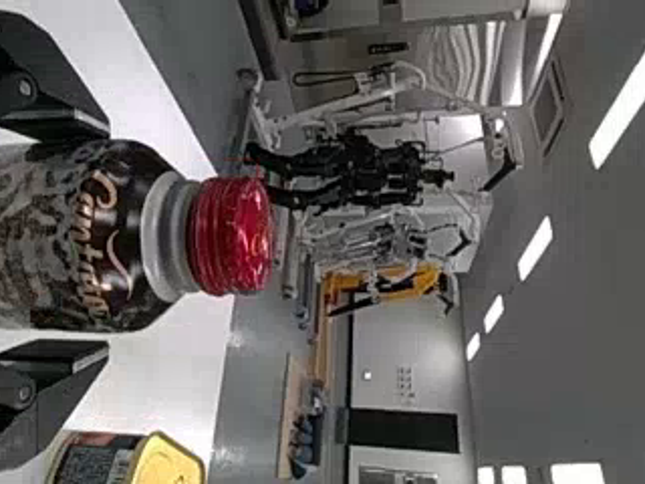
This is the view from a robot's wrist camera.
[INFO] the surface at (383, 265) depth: 435.2 centimetres
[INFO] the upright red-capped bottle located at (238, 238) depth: 13.9 centimetres
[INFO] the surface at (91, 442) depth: 23.2 centimetres
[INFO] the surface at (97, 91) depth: 27.3 centimetres
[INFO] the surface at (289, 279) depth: 413.2 centimetres
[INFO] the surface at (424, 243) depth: 374.3 centimetres
